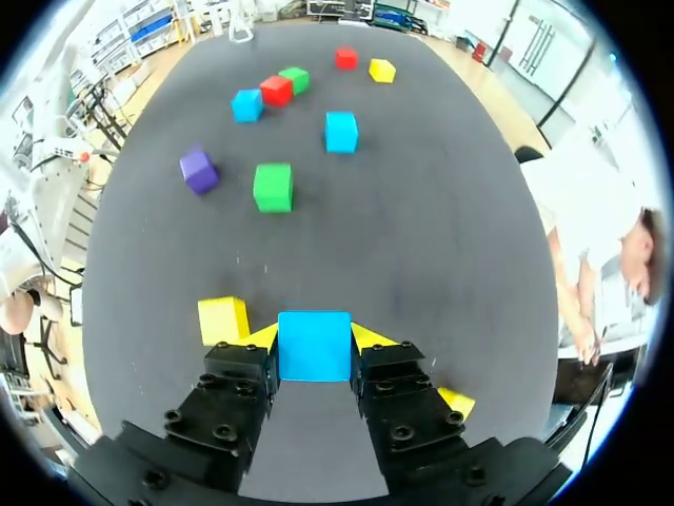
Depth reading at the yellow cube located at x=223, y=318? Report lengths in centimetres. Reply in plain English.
Estimated at 14.1 cm.
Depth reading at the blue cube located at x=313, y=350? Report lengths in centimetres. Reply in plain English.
Estimated at 8.0 cm.
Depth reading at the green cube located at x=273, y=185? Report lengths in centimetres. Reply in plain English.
Estimated at 17.6 cm.
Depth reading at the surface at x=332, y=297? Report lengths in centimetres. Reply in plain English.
Estimated at 18.0 cm.
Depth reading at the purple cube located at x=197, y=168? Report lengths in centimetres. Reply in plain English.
Estimated at 17.9 cm.
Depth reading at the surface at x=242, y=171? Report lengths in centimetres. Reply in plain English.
Estimated at 21.4 cm.
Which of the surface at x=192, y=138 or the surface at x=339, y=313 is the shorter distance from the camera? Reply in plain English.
That would be the surface at x=339, y=313.
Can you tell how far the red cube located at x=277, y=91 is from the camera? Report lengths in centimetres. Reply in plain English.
It's roughly 22.6 cm from the lens.
